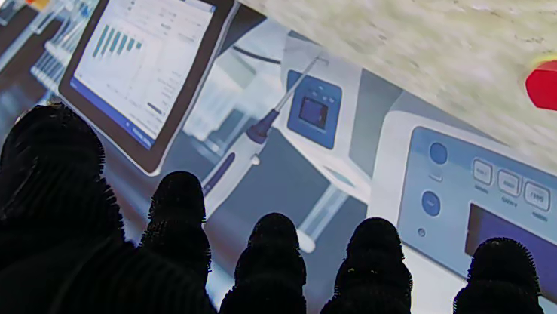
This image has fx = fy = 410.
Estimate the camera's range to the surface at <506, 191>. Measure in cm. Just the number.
54.5
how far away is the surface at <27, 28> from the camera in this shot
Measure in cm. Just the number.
94.5
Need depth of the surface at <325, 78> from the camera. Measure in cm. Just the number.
66.1
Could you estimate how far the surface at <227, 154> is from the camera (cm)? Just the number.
68.2
